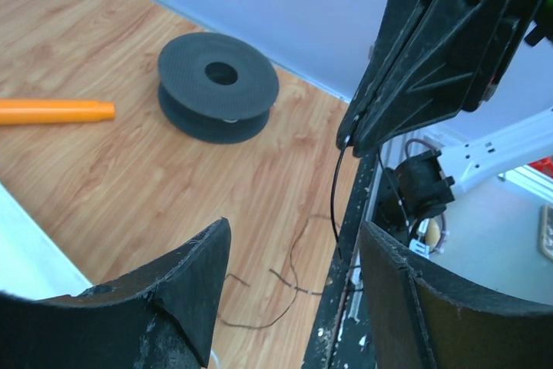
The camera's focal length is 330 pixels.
the dark perforated spool @ (220, 84) broader than 7.3 centimeters yes
What depth does the camera see the dark perforated spool @ (220, 84) at in centimeters? about 53.6 centimeters
